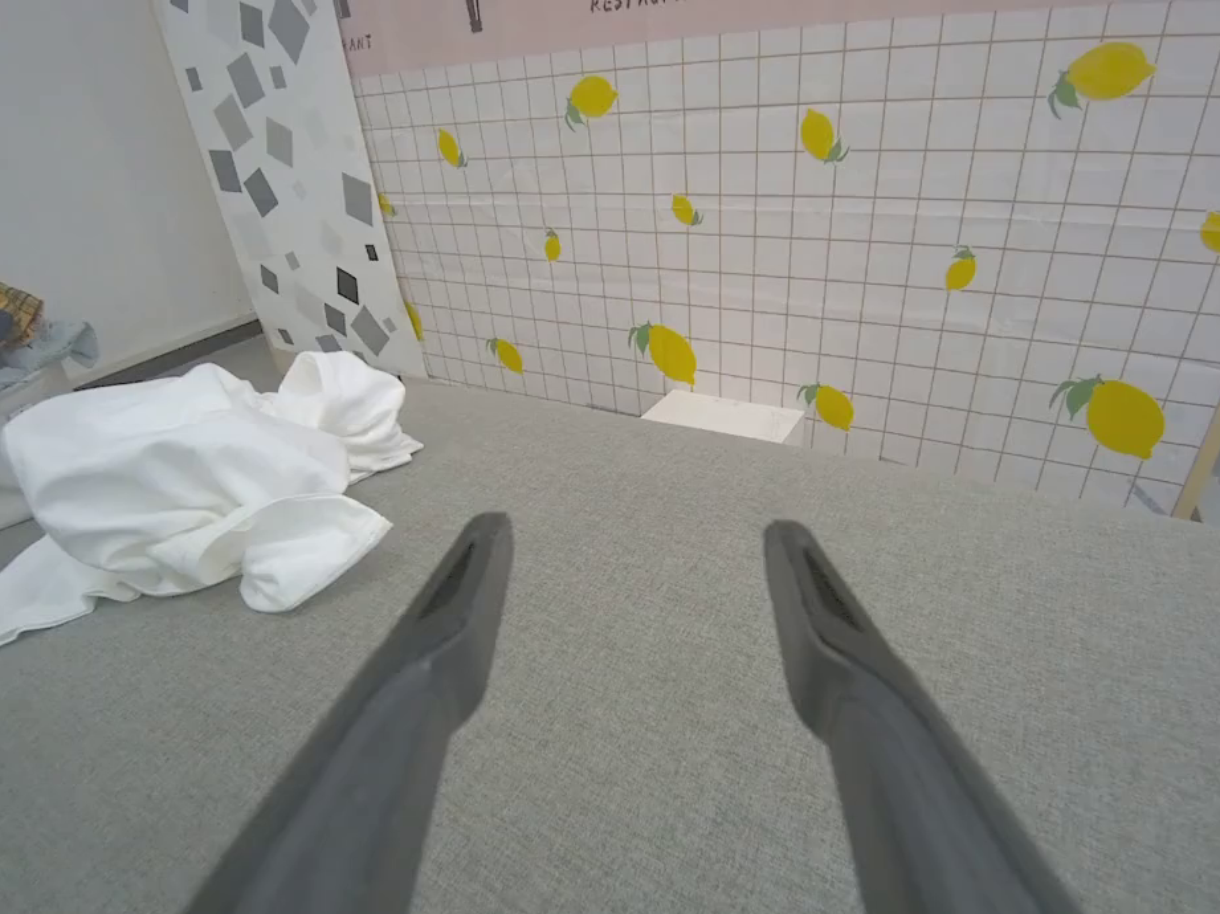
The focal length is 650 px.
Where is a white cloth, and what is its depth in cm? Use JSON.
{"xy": [184, 472], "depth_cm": 31.8}
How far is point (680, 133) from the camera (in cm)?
85.6
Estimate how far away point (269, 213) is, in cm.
137.6
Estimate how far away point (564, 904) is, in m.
0.197
